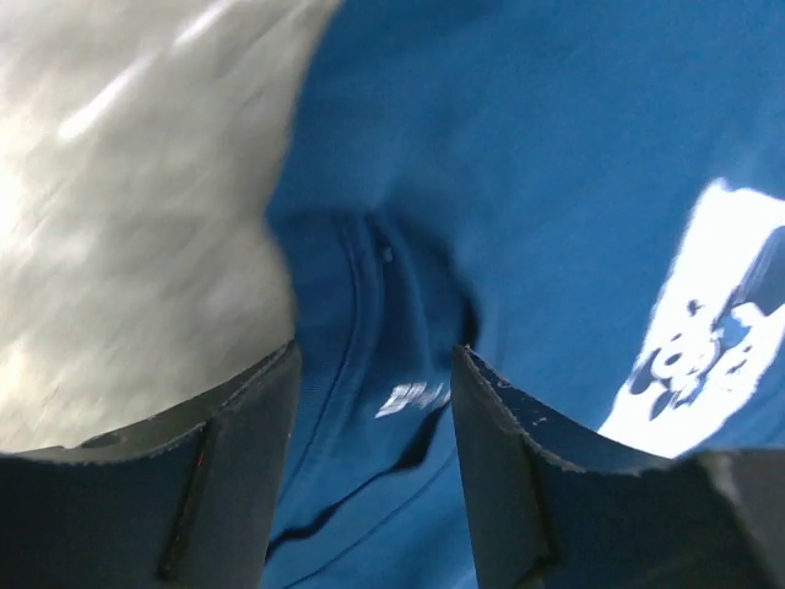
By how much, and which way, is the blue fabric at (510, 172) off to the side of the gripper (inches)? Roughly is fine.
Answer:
Best guess: 2 inches to the right.
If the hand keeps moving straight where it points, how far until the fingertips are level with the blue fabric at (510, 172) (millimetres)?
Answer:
About 51 millimetres along the axis.
